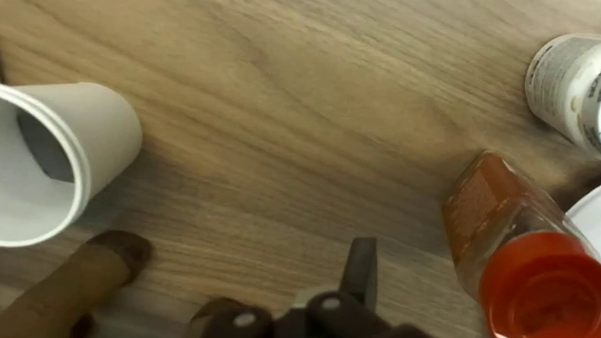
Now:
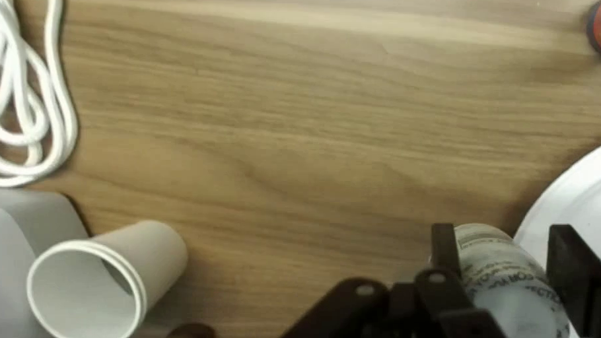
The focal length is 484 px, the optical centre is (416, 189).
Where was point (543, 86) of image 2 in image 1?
out of view
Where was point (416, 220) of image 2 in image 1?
[446, 176]
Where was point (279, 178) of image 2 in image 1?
[295, 79]
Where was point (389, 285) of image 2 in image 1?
[389, 241]
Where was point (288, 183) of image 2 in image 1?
[305, 88]
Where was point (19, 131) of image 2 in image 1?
out of view
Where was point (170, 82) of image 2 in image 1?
out of view
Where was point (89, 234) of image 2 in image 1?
[2, 79]
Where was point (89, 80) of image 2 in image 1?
out of view
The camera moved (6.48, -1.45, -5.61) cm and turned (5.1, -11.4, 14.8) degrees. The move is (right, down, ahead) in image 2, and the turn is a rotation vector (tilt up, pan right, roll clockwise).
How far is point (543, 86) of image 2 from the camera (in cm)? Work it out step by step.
In image 1: out of view, so can't triangulate
Estimated depth ≈ 27.5 cm
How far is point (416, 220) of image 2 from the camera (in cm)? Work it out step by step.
In image 1: (446, 176)
Lens distortion: small
With the camera's turn undone = (446, 176) rotated by (-5.1, 11.4, -14.8) degrees = (545, 199)
Disparity in x = 545 − 416 = 129 px
Pixels from centre = 545 − 416 = 129 px
Depth = (focal length × move right − pixels from centre × move ahead) ÷ disparity = (484 × 6.48 − 129 × (-5.61)) ÷ 129 = (3136.32 − (-723.69)) ÷ 129 = 3860.01 ÷ 129 = 29.9 cm
